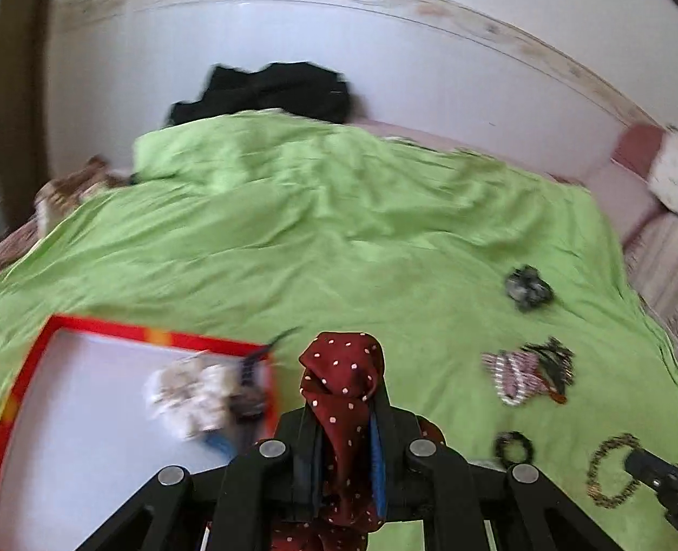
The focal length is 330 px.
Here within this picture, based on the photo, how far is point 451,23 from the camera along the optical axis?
642mm

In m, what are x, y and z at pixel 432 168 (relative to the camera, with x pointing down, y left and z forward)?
(-0.206, -0.176, 0.596)

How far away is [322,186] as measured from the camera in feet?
1.890

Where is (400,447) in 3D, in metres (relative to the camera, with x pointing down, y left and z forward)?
(0.043, -0.015, 0.074)

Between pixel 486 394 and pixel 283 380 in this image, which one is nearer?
pixel 283 380

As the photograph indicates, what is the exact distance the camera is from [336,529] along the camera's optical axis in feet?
0.264

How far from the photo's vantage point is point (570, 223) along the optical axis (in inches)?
23.81

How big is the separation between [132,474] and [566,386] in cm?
54.2

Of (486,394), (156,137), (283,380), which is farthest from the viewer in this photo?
(156,137)

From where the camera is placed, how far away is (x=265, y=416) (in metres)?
0.283

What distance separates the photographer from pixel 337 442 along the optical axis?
8.1 cm

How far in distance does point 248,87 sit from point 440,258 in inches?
21.21

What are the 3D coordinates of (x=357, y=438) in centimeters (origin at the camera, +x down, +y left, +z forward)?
(4.4, -0.5, 8.3)

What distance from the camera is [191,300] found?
39.0 centimetres

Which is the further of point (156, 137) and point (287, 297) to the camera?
point (156, 137)

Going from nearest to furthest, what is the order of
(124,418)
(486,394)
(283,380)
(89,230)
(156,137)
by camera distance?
(124,418)
(283,380)
(486,394)
(89,230)
(156,137)

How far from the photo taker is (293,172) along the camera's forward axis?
0.578 metres

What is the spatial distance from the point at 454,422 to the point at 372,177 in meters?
0.436

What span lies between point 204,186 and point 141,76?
20.95 inches

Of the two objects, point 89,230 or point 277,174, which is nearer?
point 89,230

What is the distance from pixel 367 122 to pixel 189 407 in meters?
0.775

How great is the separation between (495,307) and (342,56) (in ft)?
2.262

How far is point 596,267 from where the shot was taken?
0.567 meters
